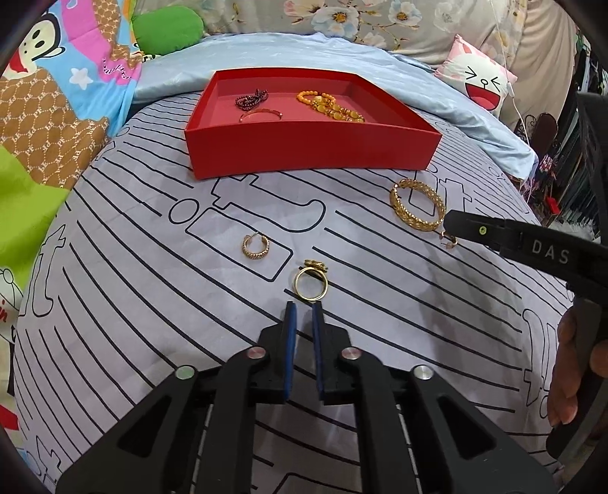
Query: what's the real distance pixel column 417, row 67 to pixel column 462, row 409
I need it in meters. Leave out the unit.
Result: 1.296
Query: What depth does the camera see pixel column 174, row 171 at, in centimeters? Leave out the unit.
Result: 19.0
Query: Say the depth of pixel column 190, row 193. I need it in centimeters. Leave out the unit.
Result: 17.4
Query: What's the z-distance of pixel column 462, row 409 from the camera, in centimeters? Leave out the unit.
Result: 4.4
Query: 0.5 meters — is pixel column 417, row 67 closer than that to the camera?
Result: nope
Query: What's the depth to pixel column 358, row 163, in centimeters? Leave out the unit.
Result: 20.9
